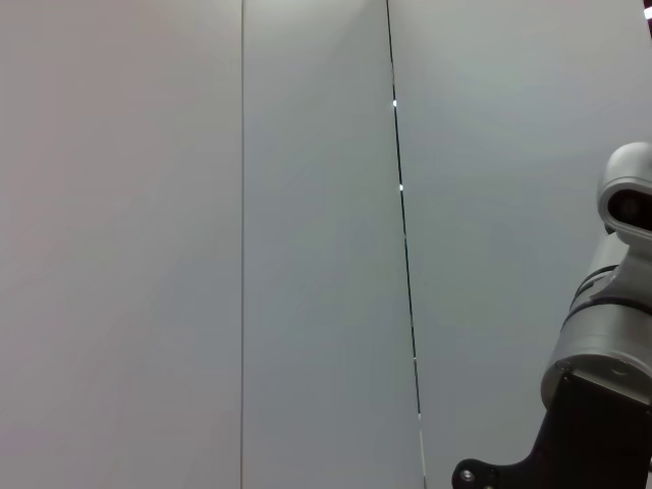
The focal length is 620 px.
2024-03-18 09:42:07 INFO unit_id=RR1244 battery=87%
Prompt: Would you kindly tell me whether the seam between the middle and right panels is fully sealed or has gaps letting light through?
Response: It has small gaps with light showing.

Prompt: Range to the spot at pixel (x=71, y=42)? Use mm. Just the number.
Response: 526

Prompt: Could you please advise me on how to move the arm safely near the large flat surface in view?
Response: Move slowly and keep the arm clear of the panels so that it doesn't scrape or bump them.

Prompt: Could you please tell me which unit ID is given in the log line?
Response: RR1244

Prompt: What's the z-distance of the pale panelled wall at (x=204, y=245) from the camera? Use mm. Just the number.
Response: 617

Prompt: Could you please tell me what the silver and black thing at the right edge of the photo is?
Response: It appears to be part of a robot arm or gripper, with a rounded silver body and a black bracket.

